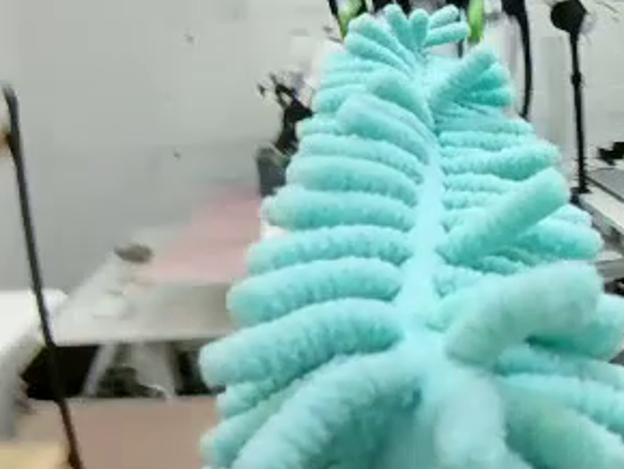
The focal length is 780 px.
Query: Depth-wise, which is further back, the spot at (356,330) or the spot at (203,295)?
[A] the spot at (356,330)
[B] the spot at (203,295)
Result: [B]
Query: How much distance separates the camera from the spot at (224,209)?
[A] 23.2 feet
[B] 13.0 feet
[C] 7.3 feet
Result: [C]
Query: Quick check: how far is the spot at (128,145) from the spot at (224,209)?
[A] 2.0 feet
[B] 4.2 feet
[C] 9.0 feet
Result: [B]
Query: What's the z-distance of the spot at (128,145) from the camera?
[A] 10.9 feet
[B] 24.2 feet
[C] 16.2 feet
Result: [A]
